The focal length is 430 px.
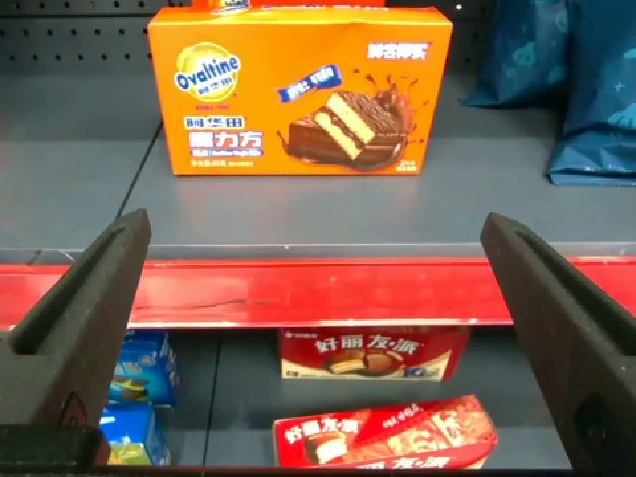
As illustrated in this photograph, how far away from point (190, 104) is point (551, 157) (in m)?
0.27

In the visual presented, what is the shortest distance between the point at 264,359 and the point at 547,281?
61.6 cm

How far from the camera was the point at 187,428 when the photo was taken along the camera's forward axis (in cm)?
59.2

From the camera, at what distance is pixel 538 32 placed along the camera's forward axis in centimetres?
38.5

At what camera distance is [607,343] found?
0.08 m

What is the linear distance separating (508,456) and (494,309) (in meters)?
0.43

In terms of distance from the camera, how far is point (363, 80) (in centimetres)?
28.4

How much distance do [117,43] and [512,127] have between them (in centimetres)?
40.2

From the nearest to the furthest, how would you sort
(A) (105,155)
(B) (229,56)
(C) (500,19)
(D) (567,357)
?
(D) (567,357)
(B) (229,56)
(A) (105,155)
(C) (500,19)

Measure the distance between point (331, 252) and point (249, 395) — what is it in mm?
450

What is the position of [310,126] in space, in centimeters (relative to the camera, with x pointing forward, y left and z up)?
(29.6, 0.5, 7.6)

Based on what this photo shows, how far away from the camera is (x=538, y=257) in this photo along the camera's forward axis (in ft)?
0.36

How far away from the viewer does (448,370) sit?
651mm

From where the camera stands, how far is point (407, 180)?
0.32 metres

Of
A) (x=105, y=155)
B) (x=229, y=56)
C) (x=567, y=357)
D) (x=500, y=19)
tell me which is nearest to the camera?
(x=567, y=357)

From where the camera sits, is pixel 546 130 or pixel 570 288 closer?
pixel 570 288

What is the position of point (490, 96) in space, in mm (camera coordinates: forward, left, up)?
(427, -165, 137)

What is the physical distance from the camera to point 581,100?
1.083 ft

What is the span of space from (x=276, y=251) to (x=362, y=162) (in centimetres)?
10.8

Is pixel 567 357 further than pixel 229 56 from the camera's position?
No

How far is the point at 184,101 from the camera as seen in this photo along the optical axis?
0.27 meters

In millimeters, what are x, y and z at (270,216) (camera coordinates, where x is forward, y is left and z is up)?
(276, 30, 14)
